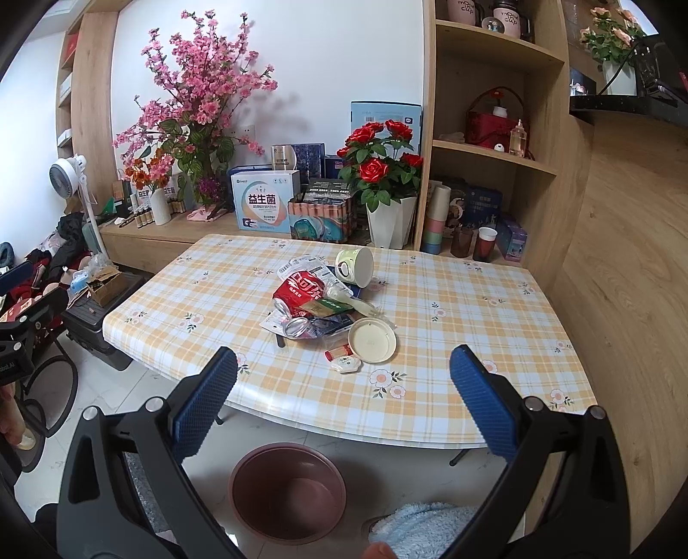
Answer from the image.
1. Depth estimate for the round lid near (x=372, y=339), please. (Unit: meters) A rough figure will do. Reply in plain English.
Its depth is about 0.50 m.
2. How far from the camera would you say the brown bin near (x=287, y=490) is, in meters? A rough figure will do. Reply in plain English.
It's 0.58 m away.
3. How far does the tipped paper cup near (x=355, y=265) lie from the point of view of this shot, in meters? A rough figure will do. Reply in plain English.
About 0.54 m from the camera.
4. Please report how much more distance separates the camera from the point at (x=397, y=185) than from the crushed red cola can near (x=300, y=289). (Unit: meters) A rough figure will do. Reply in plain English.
Around 0.21 m, I think.
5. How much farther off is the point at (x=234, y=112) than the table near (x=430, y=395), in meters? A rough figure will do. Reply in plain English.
Estimated 0.65 m.
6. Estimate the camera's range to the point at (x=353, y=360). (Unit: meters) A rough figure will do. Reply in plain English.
The point at (x=353, y=360) sits about 0.45 m away.
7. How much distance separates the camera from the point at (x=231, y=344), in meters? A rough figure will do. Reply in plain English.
It's 0.49 m away.
